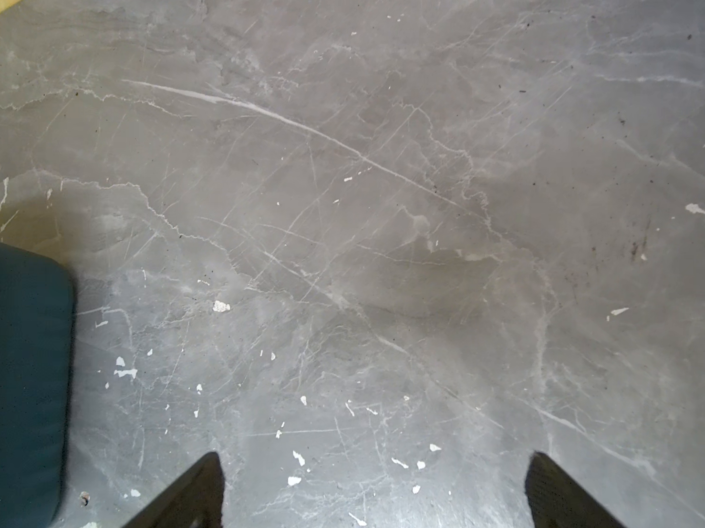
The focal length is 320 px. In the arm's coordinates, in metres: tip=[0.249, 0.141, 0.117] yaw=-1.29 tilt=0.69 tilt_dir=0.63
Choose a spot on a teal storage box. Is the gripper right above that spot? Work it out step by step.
Teal storage box: at (12, 503)
Spot straight below the gripper: (417, 407)
Offset right in the image ≈ -0.280 m
Offset up in the image ≈ -0.068 m
Image right, in the arm's axes = (cos(yaw), sin(yaw)) = (cos(-1.29), sin(-1.29)) = (0.277, -0.961)
Image up, in the arm's axes = (-sin(yaw), cos(yaw)) = (0.961, 0.277)
Move = offset right · image right + offset up · image up = -0.280 · (0.277, -0.961) + (-0.068) · (0.961, 0.277) = (-0.143, 0.250) m
Target = tip + move = (0.249, 0.141) + (-0.143, 0.250) = (0.106, 0.391) m
Length of the move = √((-0.143)² + 0.250²) = 0.288 m
Lined up (within 0.02 m)? 0.288 ≥ 0.02, so no
